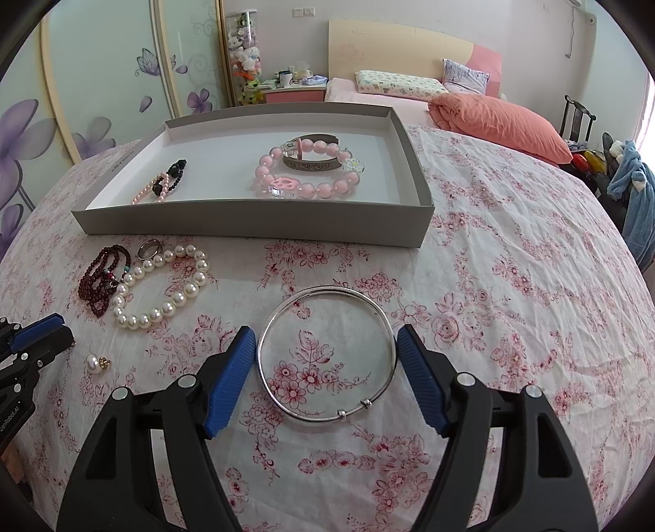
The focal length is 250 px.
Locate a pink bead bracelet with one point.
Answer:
(307, 172)

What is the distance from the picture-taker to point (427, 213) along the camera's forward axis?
13.3 centimetres

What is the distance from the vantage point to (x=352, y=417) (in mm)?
99

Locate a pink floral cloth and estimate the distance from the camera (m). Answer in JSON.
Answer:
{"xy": [511, 286], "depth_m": 0.139}

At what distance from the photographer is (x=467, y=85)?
1382 millimetres

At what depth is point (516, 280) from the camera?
142mm

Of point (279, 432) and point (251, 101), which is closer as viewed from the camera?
point (279, 432)

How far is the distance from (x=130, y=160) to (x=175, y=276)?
221 millimetres

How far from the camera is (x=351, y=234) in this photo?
0.152m

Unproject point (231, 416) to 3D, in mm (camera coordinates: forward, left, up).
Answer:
(97, 44, -71)

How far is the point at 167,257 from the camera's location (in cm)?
14.9

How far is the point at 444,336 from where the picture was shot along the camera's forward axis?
12.1 cm

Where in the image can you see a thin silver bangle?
[327, 351]

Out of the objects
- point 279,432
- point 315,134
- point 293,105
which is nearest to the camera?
point 279,432

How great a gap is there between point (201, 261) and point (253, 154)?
148mm

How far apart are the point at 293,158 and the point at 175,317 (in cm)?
16.5

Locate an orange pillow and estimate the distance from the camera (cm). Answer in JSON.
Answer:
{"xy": [499, 119], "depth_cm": 76.1}

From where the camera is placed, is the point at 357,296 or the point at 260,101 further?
the point at 260,101

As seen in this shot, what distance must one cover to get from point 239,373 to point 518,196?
0.960 feet

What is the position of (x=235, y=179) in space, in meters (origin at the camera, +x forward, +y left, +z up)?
(0.210, 0.083, 0.078)

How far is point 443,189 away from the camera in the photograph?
0.204 metres
